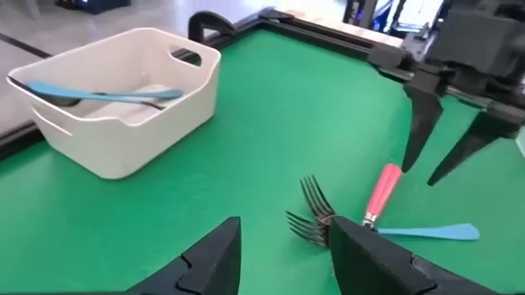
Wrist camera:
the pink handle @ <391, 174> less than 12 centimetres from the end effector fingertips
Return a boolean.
False
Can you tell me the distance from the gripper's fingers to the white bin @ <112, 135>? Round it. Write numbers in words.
Twenty-four centimetres
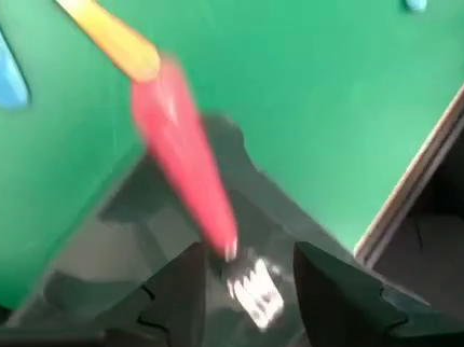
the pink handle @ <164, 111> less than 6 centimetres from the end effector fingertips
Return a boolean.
False
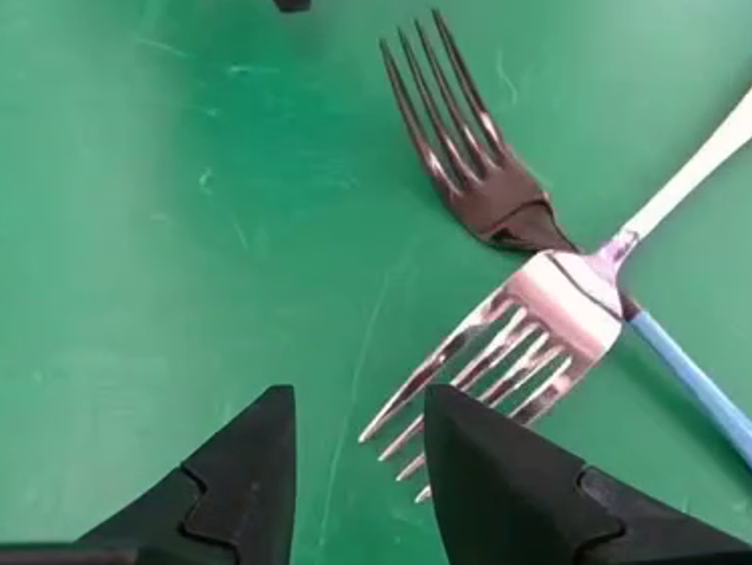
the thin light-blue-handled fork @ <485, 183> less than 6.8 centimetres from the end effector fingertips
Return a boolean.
False
